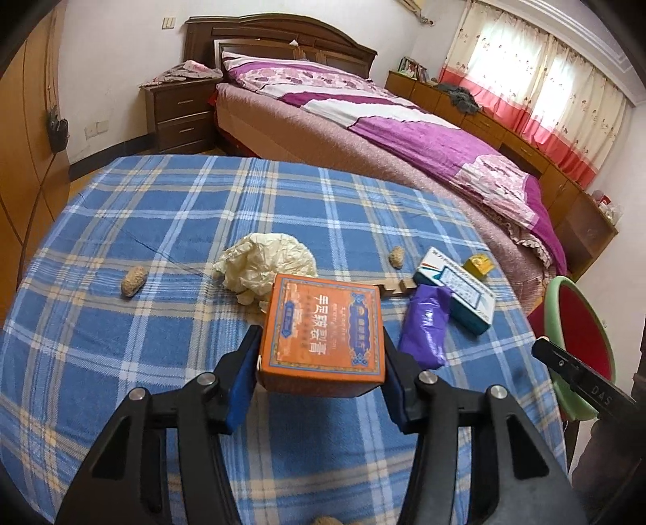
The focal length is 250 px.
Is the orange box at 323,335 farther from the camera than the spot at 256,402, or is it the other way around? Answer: spot at 256,402
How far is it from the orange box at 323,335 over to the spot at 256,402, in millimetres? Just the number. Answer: 72
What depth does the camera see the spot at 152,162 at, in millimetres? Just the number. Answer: 259
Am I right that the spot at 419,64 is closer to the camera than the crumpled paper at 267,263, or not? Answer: no
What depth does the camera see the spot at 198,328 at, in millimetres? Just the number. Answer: 146
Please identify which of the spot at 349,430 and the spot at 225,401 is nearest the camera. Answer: spot at 225,401
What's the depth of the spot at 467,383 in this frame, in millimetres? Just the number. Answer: 159
